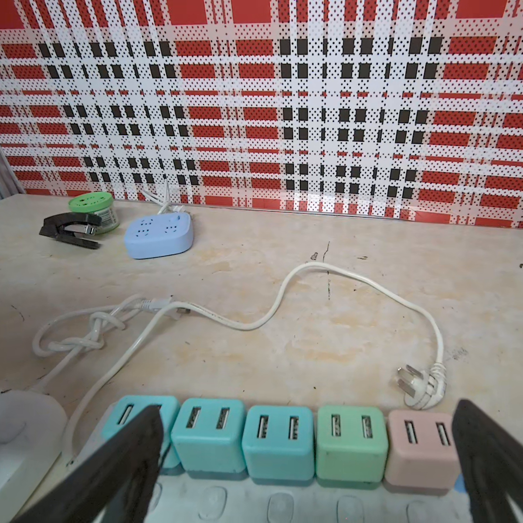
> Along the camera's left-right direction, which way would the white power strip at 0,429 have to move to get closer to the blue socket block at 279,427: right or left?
Right
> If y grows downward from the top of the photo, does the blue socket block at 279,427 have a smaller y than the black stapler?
No
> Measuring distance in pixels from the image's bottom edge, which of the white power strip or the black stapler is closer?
The white power strip
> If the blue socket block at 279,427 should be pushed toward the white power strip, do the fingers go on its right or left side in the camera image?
Right
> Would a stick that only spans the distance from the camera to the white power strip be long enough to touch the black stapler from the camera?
No
